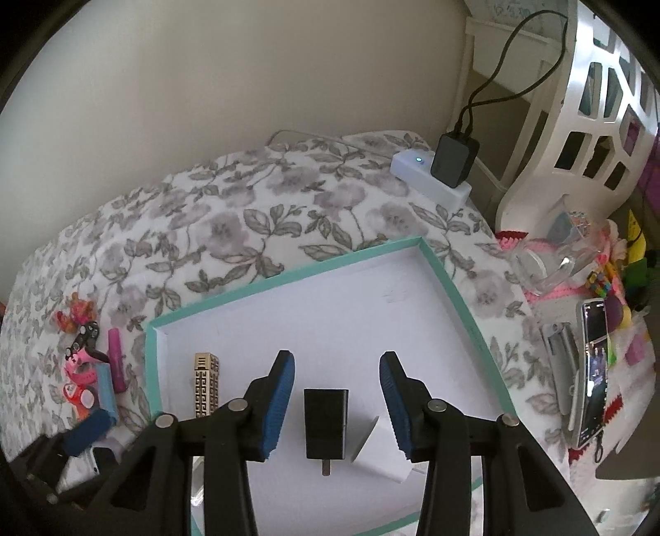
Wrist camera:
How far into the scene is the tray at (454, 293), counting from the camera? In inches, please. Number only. 8.4
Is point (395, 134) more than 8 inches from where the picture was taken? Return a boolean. True
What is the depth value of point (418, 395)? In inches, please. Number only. 3.2
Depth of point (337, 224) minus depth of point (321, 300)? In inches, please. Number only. 2.0
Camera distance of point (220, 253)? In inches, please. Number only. 10.7
